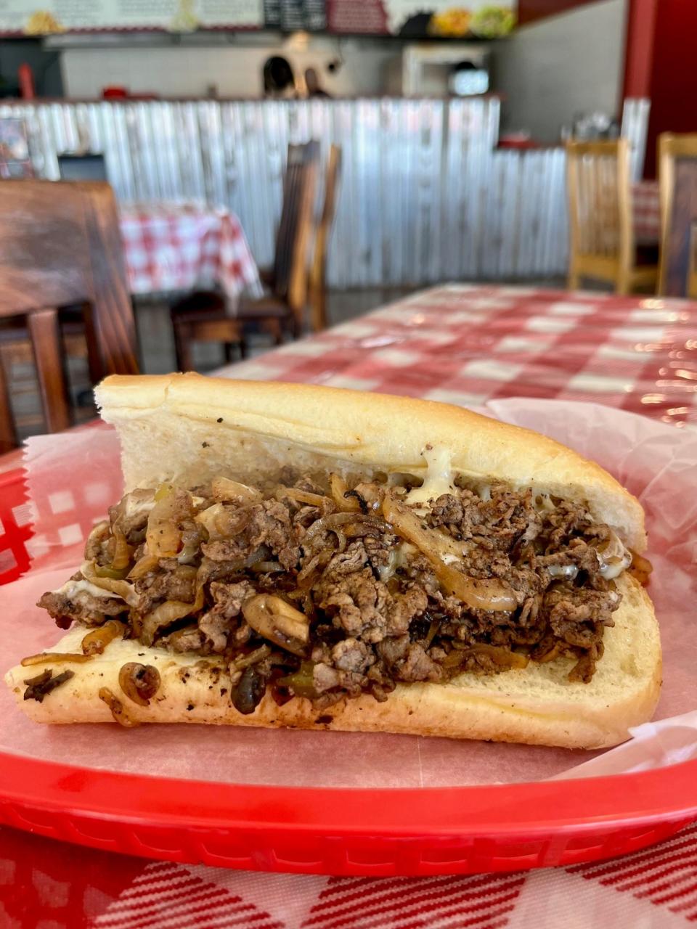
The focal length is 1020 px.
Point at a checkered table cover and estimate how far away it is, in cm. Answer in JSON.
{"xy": [185, 250], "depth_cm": 383.5}
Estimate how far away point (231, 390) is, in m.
1.65
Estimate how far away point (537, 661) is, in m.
1.51
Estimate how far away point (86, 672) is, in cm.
149.1
